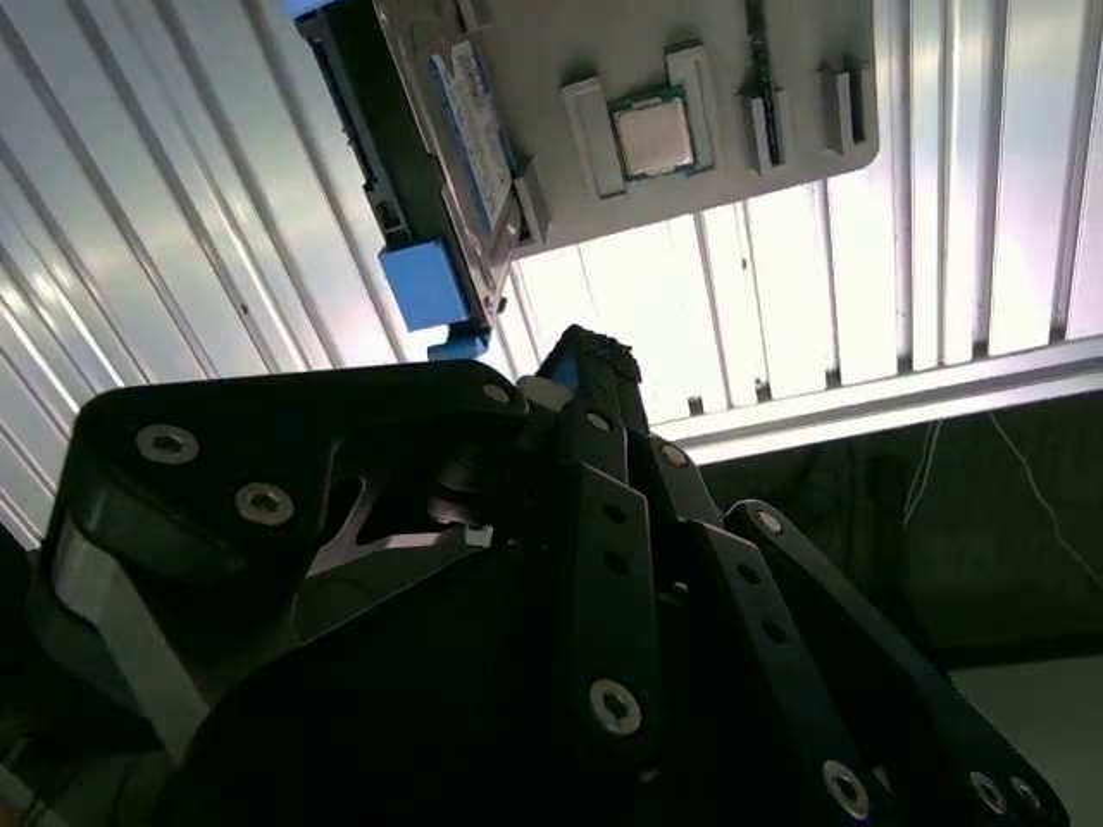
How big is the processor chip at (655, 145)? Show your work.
Actual size ≈ 3.3 cm
Edges: (646, 99), (661, 173)
Apparent size = √((661 − 646)² + (173 − 99)²) = 76 px
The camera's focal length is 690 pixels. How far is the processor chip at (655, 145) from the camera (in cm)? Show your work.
Depth = focal length × actual size / apparent size = 690 × 3.3 / 76 = 30.0 cm
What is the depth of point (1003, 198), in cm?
33.8
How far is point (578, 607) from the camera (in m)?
0.073
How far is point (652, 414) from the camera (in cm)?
41.6
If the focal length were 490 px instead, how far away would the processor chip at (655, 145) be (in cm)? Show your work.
Depth = focal length × actual size / apparent size = 490 × 3.3 / 76 = 21.3 cm
